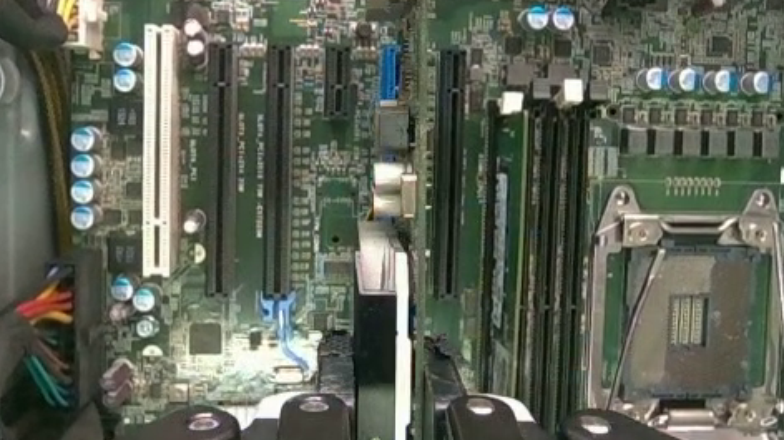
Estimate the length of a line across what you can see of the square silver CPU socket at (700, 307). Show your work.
Actual size ≈ 7.7 cm
Endpoints: (589, 305), (782, 310)
Apparent size = sqrt((782 - 589)^2 + (310 - 305)^2) = 193 px
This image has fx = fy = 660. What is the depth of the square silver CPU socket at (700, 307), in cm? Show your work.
Depth = focal length * actual size / apparent size = 660 * 7.7 / 193 = 26.3 cm
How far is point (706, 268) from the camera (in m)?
0.247
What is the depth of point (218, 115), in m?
0.231
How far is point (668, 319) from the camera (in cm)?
24.7
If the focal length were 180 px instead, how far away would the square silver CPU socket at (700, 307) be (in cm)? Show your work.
Depth = focal length * actual size / apparent size = 180 * 7.7 / 193 = 7.2 cm
